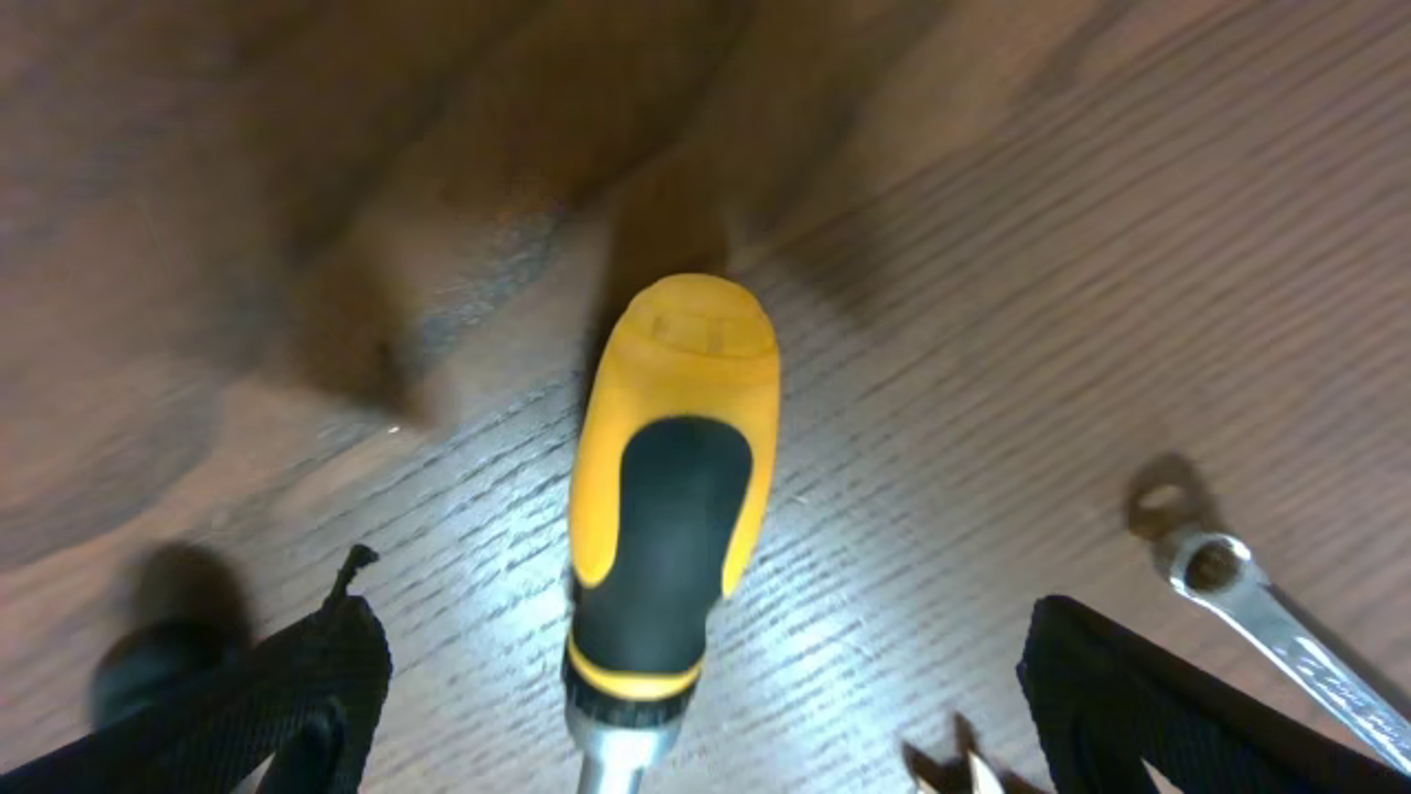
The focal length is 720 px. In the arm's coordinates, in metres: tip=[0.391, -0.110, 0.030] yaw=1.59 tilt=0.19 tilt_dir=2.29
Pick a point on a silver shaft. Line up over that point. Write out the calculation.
Silver shaft: pixel (1207, 563)
Spot straight below the gripper: (686, 604)
Error right in the picture ≈ 0.104 m
Error up in the picture ≈ -0.011 m (measured parallel to the ground, though from here the point appears above the landing spot)
Picture right, in the arm's axes = (cos(yaw), sin(yaw)) = (cos(1.59), sin(1.59)) = (-0.019, 1.000)
Picture up, in the arm's axes = (-sin(yaw), cos(yaw)) = (-1.000, -0.019)
Move = error right × picture right + error up × picture up = 0.104 × (-0.019, 1.000) + (-0.011) × (-1.000, -0.019) = (0.009, 0.104) m
Target = tip + move = (0.391, -0.110) + (0.009, 0.104) = (0.400, -0.006) m
Length of the move = √(0.009² + 0.104²) = 0.104 m
Lined up before moving (within 0.02 m)? 0.104 ≥ 0.02, so no
